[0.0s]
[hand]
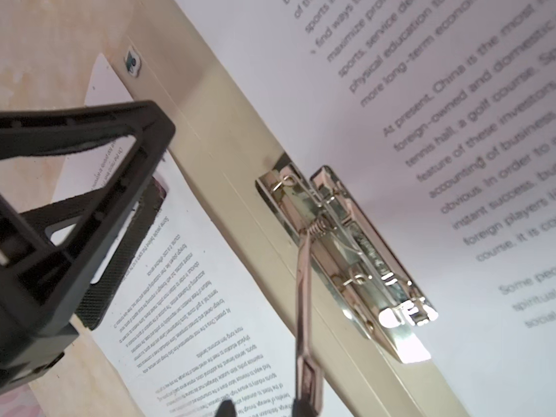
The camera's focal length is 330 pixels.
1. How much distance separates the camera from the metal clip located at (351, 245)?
0.143 metres
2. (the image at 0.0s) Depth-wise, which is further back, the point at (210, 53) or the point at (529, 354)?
the point at (210, 53)
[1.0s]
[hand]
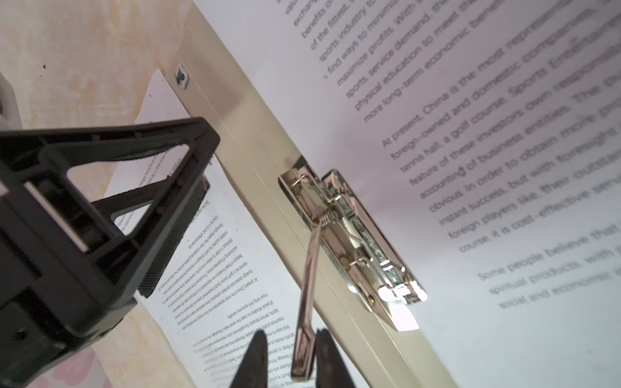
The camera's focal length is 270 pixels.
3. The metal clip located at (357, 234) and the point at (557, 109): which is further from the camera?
the metal clip located at (357, 234)
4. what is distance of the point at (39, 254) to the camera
0.074 metres
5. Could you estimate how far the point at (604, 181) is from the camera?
0.096 metres
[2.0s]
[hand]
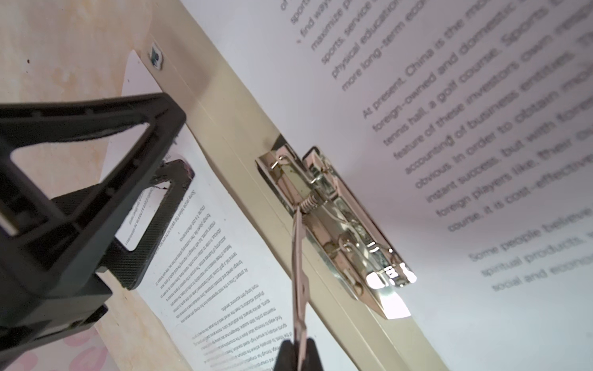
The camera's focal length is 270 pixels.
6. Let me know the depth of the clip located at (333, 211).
0.127 metres
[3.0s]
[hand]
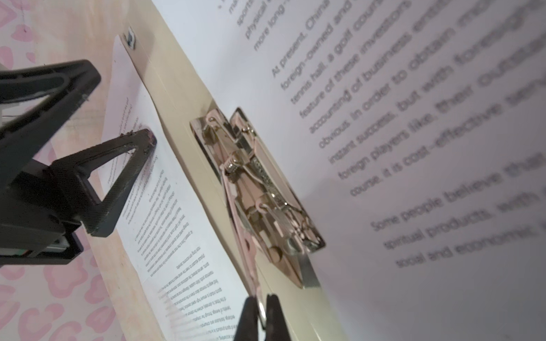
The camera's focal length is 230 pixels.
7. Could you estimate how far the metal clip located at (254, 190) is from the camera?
0.108 metres
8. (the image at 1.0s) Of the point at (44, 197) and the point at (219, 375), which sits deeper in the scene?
the point at (219, 375)
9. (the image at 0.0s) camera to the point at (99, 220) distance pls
0.102 metres
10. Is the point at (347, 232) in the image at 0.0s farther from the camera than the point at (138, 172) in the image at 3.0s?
nope
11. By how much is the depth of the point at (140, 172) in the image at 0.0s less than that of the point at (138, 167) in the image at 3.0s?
0.051 metres
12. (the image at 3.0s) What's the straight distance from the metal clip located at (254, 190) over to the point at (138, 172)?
0.110 metres
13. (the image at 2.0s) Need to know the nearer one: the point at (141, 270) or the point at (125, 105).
the point at (125, 105)
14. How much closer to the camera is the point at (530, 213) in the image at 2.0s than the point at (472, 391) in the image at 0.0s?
0.044 metres
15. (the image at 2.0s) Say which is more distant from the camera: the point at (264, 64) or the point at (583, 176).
the point at (264, 64)
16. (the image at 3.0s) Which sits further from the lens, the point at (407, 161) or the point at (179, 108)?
the point at (179, 108)
